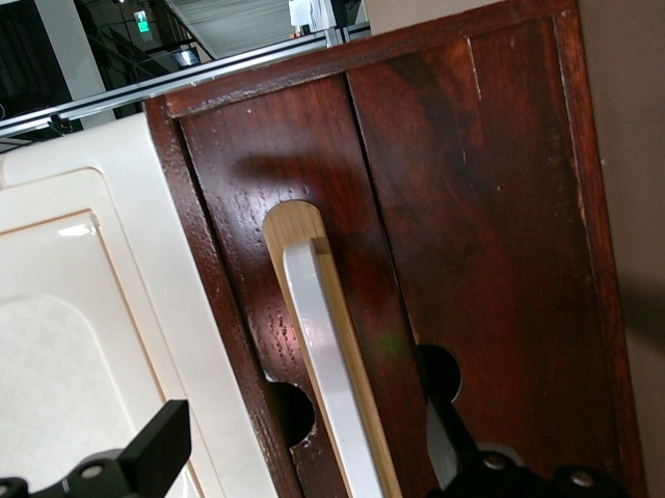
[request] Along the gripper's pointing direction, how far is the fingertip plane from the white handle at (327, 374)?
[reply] 14 mm
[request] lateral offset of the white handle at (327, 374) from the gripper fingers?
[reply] right 9 mm
